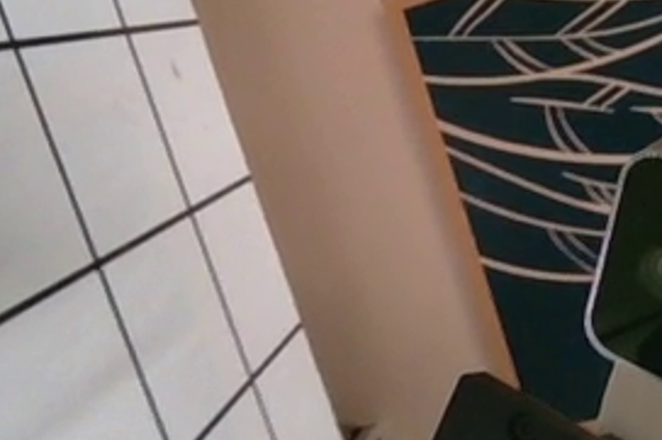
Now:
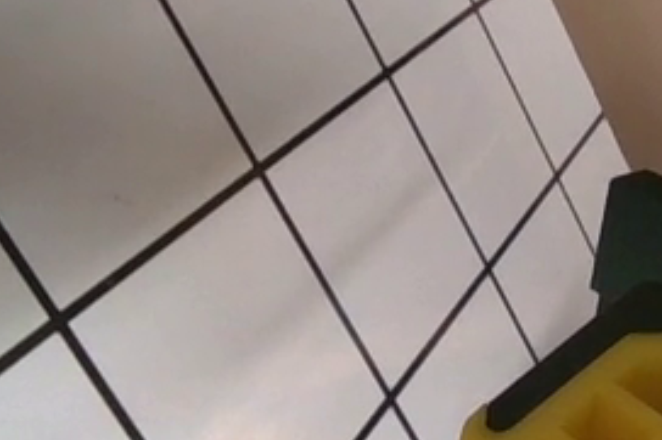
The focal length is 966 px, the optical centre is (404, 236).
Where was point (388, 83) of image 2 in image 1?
[97, 273]
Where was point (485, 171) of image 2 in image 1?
[182, 367]
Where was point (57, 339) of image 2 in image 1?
out of view
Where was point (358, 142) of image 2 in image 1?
[60, 328]
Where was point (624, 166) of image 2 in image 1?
[316, 375]
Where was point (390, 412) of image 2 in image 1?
out of view
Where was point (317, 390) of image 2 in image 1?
out of view
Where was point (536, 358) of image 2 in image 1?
out of view
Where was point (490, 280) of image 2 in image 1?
out of view
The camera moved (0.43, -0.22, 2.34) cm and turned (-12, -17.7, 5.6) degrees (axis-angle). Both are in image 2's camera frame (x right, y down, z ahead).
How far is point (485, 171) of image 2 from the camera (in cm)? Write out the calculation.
In image 1: (182, 367)
Lens distortion: small
Without the rotation = (182, 367) rotated by (12, 17.7, -5.6) degrees = (489, 168)
Disparity in x = 489 − 485 = 4 px, too small to triangulate
Depth by eye ≈ 46.2 cm
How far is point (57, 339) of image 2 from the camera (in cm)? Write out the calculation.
In image 1: out of view, so can't triangulate
Depth by eye ≈ 26.2 cm
